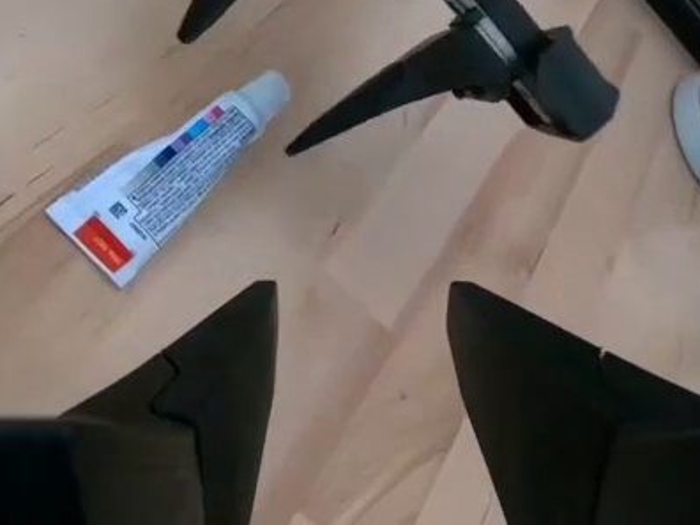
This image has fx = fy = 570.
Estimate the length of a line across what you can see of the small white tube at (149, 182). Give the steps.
True size ≈ 9.4 cm
Opposite edges: (82, 250), (251, 81)
Size in the image = √((251 - 82)² + (250 - 81)²) = 239 px
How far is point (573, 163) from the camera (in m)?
0.335
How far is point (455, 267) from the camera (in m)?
0.272
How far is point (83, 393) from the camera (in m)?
0.186
